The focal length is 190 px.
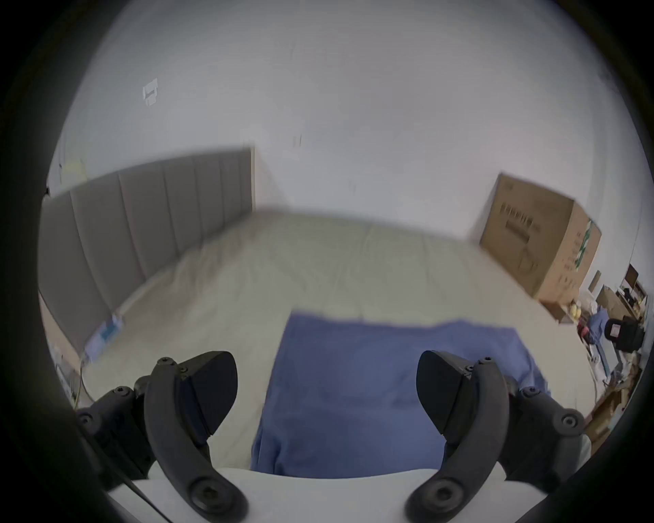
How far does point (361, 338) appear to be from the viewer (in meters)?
0.368

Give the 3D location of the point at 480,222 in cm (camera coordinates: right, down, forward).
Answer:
(100.6, -26.3, 99.4)

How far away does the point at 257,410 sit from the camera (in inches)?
8.91

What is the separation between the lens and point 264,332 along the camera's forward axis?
14.00 inches

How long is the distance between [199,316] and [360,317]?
1.194ft

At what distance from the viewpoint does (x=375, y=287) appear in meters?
0.512

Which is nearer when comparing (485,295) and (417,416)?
(417,416)

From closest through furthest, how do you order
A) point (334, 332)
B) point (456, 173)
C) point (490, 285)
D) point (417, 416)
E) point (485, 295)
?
point (417, 416) < point (334, 332) < point (485, 295) < point (490, 285) < point (456, 173)

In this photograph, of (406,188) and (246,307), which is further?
(406,188)

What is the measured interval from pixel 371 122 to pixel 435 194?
1.791 feet

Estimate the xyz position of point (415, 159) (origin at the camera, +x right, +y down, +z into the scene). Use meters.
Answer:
(0.482, -0.565, 0.893)

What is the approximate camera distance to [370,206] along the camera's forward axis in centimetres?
107.8

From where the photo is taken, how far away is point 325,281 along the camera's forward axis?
0.512 m

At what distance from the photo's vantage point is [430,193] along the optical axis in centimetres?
97.8

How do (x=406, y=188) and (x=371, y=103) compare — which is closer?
(x=371, y=103)

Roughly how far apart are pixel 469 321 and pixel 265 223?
82.3 cm

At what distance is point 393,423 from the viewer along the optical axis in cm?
22.3

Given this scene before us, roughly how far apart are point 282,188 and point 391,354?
105.6 centimetres

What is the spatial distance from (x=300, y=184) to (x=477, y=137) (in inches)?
43.48

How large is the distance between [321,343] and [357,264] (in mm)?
309

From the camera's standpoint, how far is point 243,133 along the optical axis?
0.923 m

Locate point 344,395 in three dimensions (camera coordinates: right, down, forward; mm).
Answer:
(27, 218, 267)

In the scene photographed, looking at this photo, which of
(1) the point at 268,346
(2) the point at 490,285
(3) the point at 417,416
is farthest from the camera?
(2) the point at 490,285
